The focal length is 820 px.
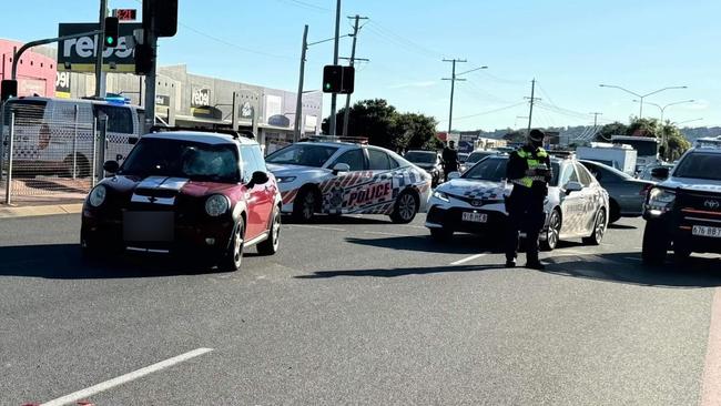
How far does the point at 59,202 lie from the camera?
51.3 feet

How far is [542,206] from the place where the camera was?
1091 centimetres

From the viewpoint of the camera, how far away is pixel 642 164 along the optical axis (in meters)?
51.0

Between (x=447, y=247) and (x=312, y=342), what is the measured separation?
6.67 meters

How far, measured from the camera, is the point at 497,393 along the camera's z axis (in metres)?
5.15

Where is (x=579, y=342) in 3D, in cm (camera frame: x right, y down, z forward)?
(180, 114, 673)

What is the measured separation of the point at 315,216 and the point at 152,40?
462 cm

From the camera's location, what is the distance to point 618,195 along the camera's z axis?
1919 centimetres

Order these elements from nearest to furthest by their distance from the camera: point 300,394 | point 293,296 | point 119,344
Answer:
point 300,394 → point 119,344 → point 293,296

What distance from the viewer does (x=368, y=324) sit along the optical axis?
6.91 metres

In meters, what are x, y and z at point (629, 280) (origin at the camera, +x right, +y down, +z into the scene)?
(3.44, 0.99, 10.48)

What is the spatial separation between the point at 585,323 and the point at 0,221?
9.56m

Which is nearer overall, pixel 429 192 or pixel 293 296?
pixel 293 296

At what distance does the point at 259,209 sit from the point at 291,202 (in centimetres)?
473

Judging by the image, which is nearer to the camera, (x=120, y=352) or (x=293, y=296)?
(x=120, y=352)

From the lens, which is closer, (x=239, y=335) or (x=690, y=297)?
(x=239, y=335)

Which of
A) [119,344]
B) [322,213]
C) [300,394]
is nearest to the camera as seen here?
[300,394]

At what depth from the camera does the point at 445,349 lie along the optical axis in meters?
6.19

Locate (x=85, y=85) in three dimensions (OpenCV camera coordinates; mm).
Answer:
(-13870, -5912, 41375)

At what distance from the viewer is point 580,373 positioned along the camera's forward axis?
226 inches

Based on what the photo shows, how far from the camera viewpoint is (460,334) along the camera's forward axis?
6746 mm

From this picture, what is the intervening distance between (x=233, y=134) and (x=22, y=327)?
15.1 feet

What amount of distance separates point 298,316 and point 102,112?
1405cm
